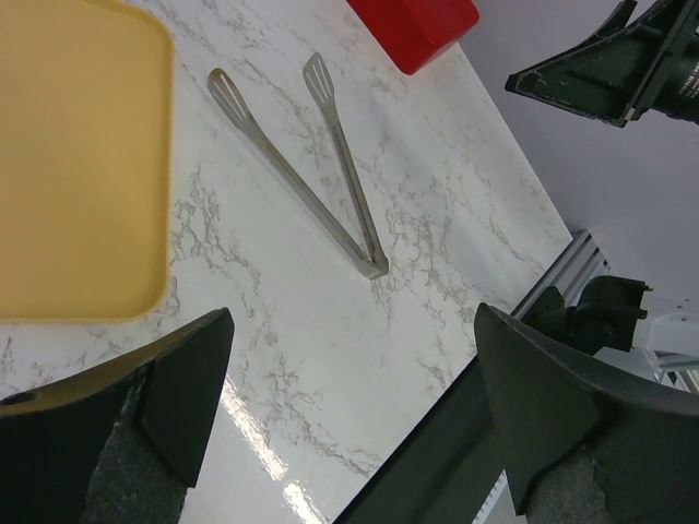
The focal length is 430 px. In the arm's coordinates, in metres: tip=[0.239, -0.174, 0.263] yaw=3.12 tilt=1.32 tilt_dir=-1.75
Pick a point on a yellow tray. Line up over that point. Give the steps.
Yellow tray: at (85, 64)
Going straight down, the gripper lands at: (193, 389)
Offset right in the image ≈ -0.134 m
Offset up in the image ≈ 0.269 m
Image right, in the arm's axes = (cos(yaw), sin(yaw)) = (cos(3.12), sin(3.12)) = (-1.000, 0.022)
Image up, in the arm's axes = (-sin(yaw), cos(yaw)) = (-0.022, -1.000)
Move = offset right × image right + offset up × image up = -0.134 × (-1.000, 0.022) + 0.269 × (-0.022, -1.000) = (0.128, -0.272) m
Goal = tip + move = (0.239, -0.174) + (0.128, -0.272) = (0.367, -0.446) m
Length of the move = √(0.128² + (-0.272)²) = 0.301 m
Lined up to begin with (within 0.02 m)? 0.301 ≥ 0.02, so no
